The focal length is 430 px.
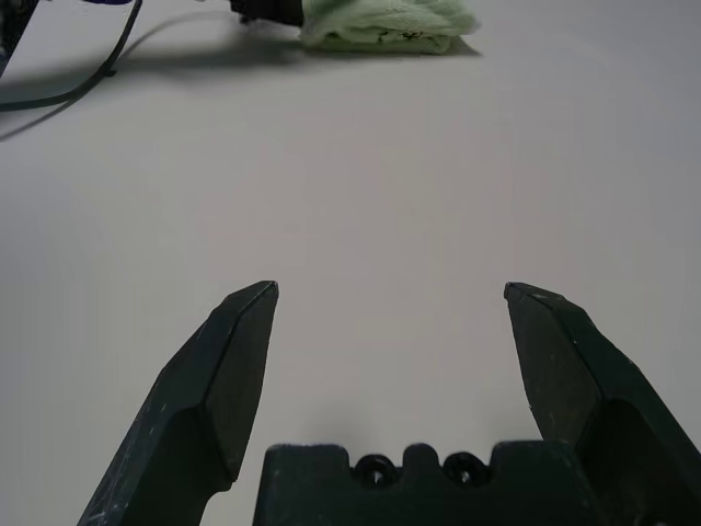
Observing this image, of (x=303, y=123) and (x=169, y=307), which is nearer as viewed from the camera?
(x=169, y=307)

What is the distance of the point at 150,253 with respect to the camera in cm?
20.7

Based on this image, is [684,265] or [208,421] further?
[684,265]

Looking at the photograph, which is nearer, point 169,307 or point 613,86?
point 169,307

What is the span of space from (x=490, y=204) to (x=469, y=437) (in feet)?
0.454

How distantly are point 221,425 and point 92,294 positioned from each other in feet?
0.458

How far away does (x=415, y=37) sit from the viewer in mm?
378

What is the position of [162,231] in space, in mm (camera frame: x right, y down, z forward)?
(-92, -16, 217)

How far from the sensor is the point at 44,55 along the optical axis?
332 millimetres

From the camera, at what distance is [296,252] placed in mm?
214

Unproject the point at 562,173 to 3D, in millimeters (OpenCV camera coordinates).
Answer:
(138, -57, 273)

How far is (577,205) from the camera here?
252 mm

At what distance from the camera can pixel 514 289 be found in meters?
0.116

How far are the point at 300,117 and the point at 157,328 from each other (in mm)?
181

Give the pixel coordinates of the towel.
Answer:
(383, 25)

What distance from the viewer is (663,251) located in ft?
0.762

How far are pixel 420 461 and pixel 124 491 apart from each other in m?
0.043

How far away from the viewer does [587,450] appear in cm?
8.0
